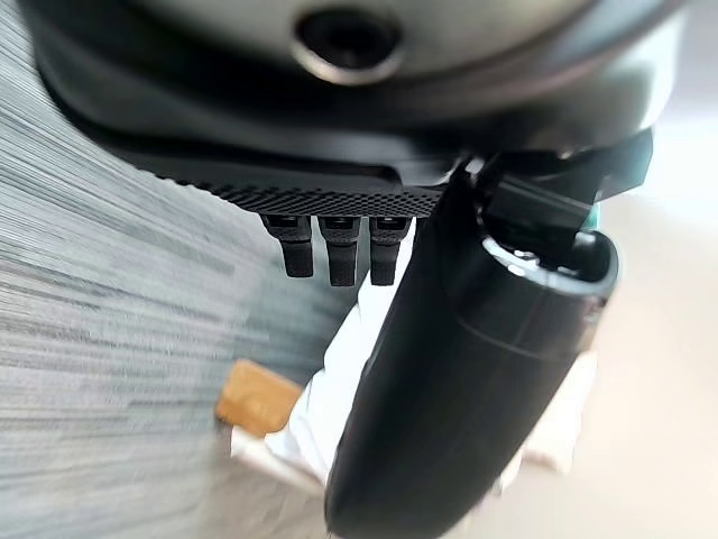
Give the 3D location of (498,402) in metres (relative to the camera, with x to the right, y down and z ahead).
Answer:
(0.021, 0.021, 0.059)

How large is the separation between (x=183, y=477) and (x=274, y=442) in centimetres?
29.7

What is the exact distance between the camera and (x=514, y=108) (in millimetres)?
48

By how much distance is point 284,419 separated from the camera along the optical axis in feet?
2.415

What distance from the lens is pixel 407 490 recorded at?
72 mm

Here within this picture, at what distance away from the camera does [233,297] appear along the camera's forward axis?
32.11 inches

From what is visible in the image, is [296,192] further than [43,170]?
No

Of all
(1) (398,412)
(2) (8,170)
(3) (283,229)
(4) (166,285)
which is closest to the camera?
(1) (398,412)

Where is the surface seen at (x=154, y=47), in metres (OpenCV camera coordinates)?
(-0.029, -0.030, 0.044)

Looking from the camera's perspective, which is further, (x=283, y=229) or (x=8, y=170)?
(x=8, y=170)

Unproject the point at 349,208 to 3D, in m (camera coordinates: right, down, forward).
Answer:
(-0.007, -0.020, 0.091)

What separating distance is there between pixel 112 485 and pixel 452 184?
94.6 centimetres

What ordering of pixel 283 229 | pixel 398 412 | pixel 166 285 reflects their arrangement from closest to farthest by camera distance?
1. pixel 398 412
2. pixel 283 229
3. pixel 166 285

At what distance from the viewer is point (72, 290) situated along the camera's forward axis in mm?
581

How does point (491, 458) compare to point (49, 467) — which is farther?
point (49, 467)

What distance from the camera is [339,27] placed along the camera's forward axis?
42 millimetres

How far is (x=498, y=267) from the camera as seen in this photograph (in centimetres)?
5.1

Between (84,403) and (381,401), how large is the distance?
0.796m

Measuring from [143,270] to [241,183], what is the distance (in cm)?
72.0

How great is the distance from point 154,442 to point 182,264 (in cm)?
39.7

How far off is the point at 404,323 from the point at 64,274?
73.0 cm

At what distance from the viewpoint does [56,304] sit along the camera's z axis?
56.2 cm

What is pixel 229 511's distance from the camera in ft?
3.133
